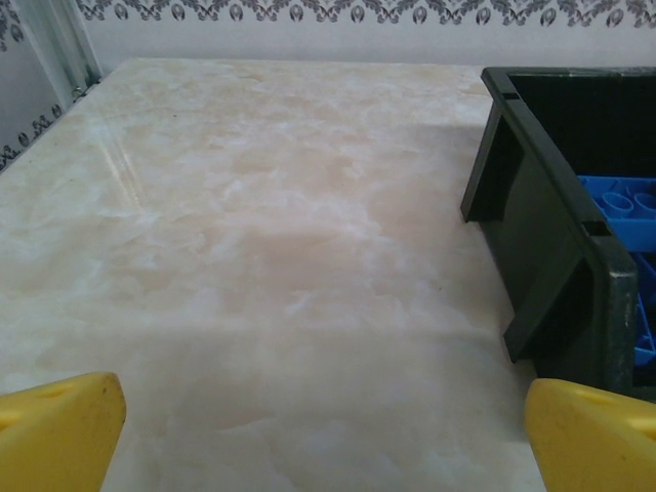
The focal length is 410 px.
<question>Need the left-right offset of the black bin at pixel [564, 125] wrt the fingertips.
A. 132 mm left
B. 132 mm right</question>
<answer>B</answer>
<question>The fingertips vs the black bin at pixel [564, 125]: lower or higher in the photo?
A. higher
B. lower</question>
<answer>B</answer>
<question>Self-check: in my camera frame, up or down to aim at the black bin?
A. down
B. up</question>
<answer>B</answer>
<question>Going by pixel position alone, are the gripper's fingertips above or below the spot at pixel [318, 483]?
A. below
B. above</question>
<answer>B</answer>
